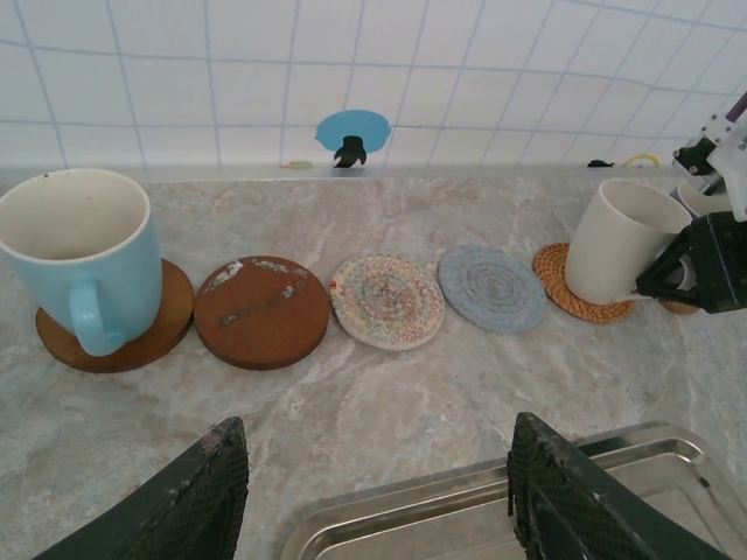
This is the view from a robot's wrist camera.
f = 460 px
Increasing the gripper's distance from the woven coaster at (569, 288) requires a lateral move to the left.
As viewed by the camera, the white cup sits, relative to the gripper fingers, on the right.
